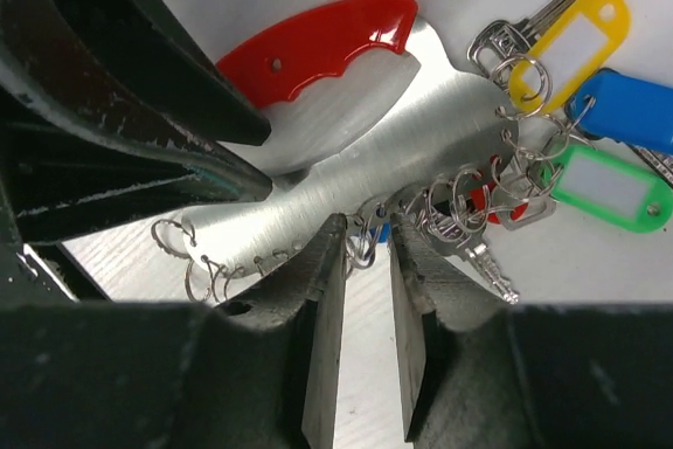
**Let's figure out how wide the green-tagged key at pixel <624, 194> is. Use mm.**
23 millimetres

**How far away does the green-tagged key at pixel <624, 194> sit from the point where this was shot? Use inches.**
6.6 inches

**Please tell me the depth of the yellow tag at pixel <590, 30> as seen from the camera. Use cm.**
15.9 centimetres

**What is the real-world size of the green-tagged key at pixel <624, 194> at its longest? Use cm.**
4.2 centimetres

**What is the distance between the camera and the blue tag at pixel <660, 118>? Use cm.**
15.6 centimetres

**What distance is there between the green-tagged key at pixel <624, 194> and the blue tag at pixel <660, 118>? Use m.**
0.030 metres

